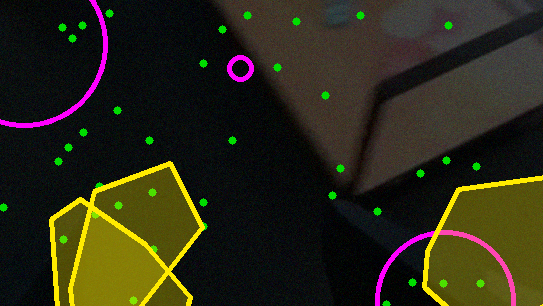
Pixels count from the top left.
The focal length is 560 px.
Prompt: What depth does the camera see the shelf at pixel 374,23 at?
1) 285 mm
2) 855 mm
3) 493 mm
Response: 3) 493 mm

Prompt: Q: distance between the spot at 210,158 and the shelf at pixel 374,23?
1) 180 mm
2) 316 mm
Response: 1) 180 mm

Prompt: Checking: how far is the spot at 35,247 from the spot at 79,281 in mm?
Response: 15 mm

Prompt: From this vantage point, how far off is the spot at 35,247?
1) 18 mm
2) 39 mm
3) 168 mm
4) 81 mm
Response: 4) 81 mm

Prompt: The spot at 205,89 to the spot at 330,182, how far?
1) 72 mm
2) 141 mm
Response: 2) 141 mm

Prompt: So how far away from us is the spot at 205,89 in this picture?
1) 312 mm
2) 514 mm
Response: 2) 514 mm

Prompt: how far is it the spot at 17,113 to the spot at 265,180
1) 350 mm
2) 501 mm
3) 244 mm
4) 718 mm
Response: 3) 244 mm

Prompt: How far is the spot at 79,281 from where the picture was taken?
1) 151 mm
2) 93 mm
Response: 2) 93 mm

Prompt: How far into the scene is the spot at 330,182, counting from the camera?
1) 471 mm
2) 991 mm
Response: 1) 471 mm

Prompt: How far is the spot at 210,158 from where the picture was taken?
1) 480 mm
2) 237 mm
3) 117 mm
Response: 1) 480 mm

